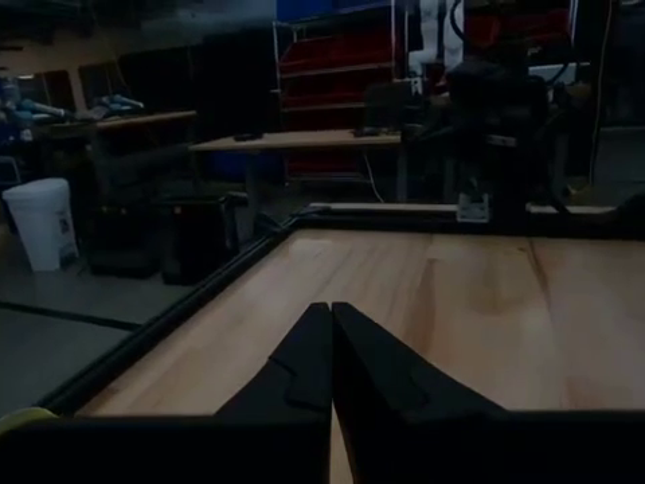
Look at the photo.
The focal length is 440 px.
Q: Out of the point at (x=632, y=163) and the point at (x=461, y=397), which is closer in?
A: The point at (x=461, y=397) is in front.
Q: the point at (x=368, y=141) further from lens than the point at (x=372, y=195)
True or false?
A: false
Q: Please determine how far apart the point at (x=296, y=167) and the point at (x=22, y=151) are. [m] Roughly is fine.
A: Roughly 2.3 m.
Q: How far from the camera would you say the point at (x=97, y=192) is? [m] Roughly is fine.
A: Roughly 3.2 m from the viewpoint.
